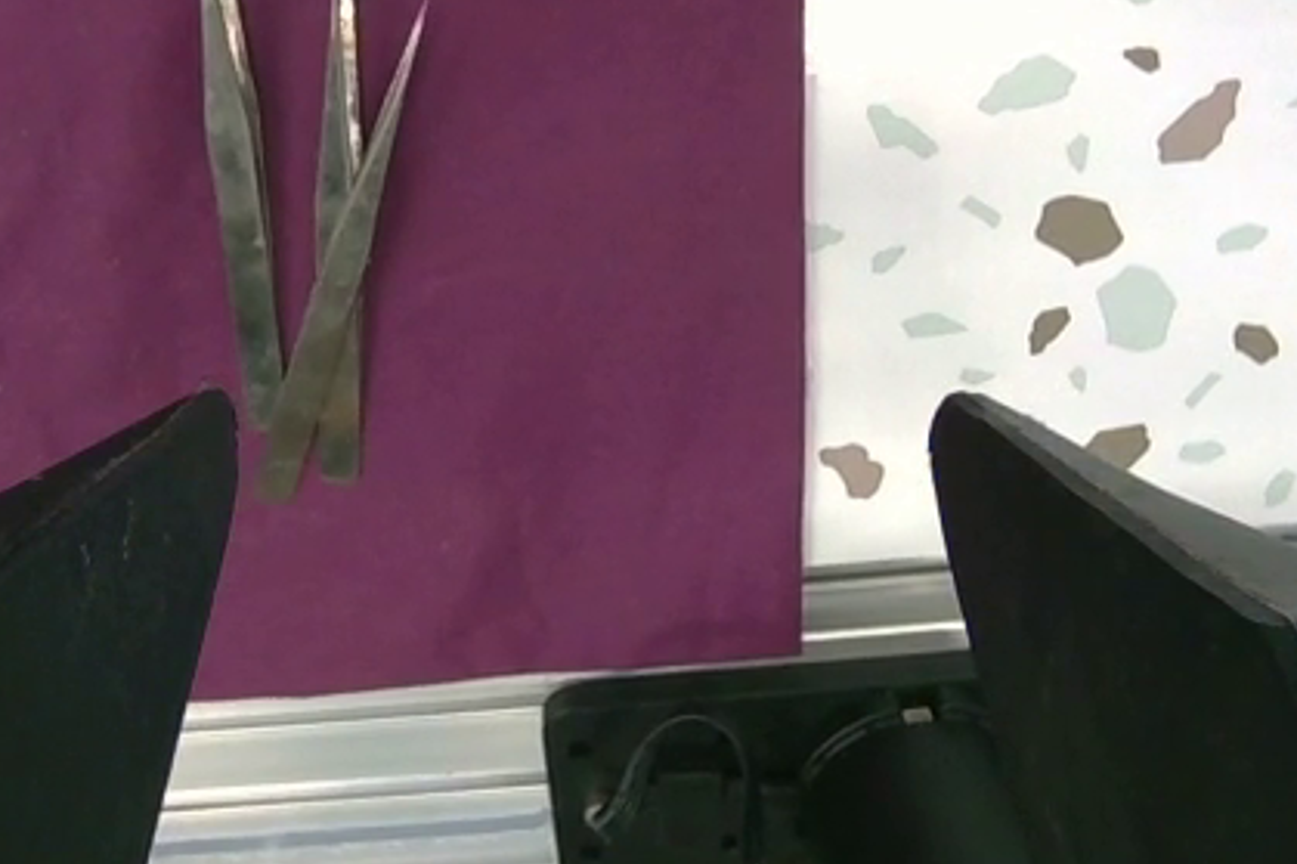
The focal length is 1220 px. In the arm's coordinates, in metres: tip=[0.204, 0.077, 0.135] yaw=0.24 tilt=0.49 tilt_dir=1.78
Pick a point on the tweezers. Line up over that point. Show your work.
Tweezers: pixel (304, 404)
Where the gripper would land: (580, 142)
Gap right in the picture: about -0.065 m
Gap up in the picture: about -0.063 m
Picture right, in the arm's axes = (cos(yaw), sin(yaw)) = (cos(0.24), sin(0.24)) = (0.971, 0.238)
Picture up, in the arm's axes = (-sin(yaw), cos(yaw)) = (-0.238, 0.971)
Move = gap right * picture right + gap up * picture up = -0.065 * (0.971, 0.238) + (-0.063) * (-0.238, 0.971) = (-0.048, -0.077) m
Target = tip + move = (0.204, 0.077) + (-0.048, -0.077) = (0.156, 0.000) m
Length of the move = sqrt((-0.048)^2 + (-0.077)^2) = 0.091 m
Lined up to begin with (within 0.02 m)? 0.091 >= 0.02, so no
